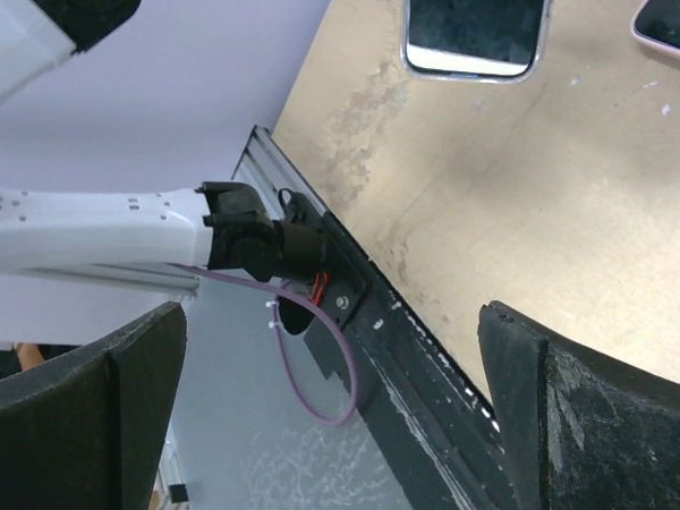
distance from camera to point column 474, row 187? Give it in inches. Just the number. 16.4
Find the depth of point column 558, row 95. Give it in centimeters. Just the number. 36.8
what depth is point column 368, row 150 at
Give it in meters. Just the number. 0.541
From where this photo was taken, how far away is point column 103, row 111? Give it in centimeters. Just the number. 65.8
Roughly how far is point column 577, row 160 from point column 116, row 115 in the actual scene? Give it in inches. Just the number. 23.0
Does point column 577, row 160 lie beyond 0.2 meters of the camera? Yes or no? Yes.
